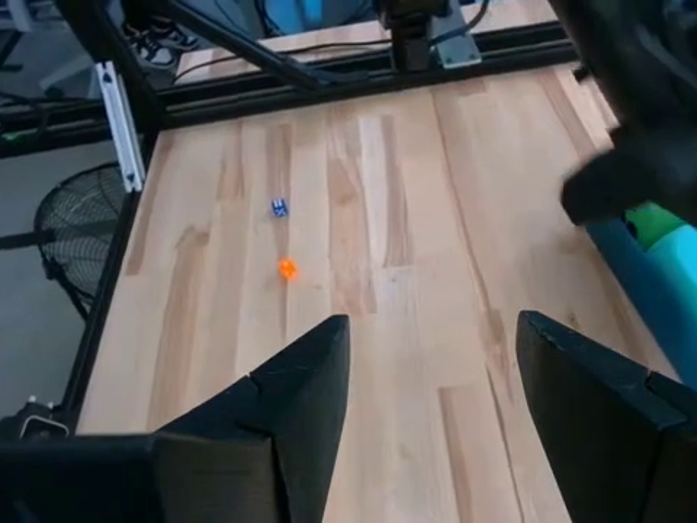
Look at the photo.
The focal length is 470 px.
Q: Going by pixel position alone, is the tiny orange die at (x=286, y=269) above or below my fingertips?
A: above
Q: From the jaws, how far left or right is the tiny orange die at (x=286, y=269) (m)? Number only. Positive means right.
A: -0.125
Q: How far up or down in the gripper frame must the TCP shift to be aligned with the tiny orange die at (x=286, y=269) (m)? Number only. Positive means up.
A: -0.123
